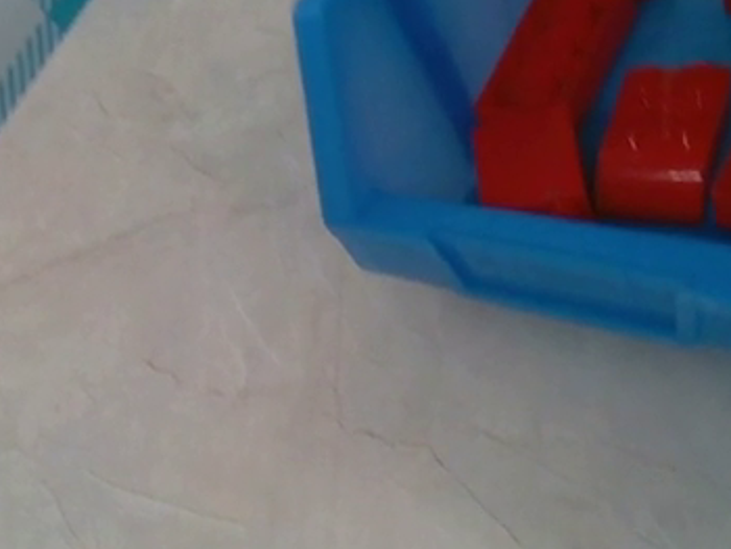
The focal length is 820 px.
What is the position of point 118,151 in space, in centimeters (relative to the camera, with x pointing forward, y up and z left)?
(43.7, 6.7, 13.3)

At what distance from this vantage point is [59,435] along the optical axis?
350 mm

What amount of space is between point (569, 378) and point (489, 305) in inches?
1.58

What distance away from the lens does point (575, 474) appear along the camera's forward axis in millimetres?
257

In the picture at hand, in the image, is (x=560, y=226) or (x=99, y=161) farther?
(x=99, y=161)

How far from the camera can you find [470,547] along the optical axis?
256mm

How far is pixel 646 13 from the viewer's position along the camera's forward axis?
1.094 ft

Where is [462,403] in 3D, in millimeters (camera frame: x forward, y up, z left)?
(283, -44, -32)

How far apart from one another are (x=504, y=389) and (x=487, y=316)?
0.096 feet

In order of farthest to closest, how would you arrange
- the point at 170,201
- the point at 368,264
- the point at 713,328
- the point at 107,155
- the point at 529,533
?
the point at 107,155, the point at 170,201, the point at 368,264, the point at 529,533, the point at 713,328

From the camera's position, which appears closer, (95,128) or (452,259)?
(452,259)

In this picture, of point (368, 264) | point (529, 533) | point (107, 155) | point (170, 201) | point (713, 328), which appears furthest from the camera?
point (107, 155)

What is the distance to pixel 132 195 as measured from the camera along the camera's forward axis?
1.357 feet

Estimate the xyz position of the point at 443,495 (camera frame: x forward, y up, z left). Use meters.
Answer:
(0.269, -0.072, -0.026)

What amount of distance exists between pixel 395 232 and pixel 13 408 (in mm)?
221

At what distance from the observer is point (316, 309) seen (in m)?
0.329

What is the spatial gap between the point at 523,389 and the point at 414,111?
9.7 centimetres

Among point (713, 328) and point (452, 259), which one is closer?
point (713, 328)

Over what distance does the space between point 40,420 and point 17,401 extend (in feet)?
0.071

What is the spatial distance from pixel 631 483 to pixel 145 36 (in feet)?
1.212

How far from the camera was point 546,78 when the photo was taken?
1.001 feet

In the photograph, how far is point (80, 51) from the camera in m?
0.506

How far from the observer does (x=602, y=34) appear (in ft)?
1.013
